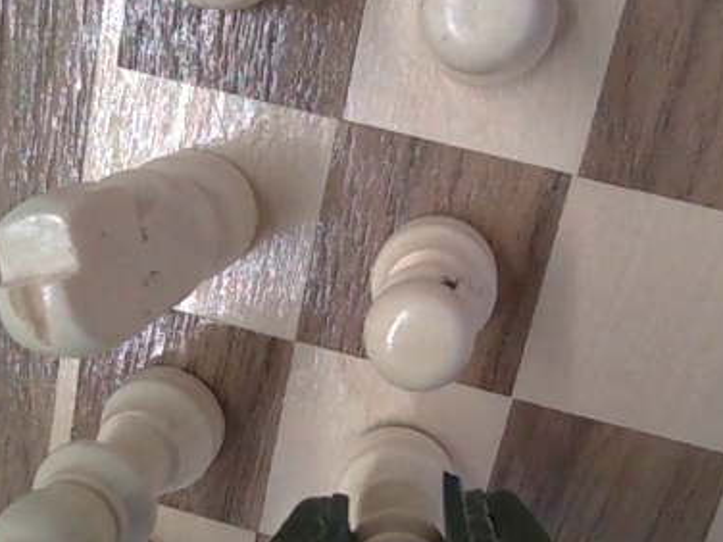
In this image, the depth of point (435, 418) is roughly 0.112 m.
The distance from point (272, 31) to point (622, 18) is 0.042 m.
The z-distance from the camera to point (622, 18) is 0.094 m.
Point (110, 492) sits 0.092 m from the camera.
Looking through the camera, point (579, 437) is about 0.109 m away.
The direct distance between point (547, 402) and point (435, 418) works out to 0.015 m.
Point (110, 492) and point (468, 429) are 0.046 m apart.
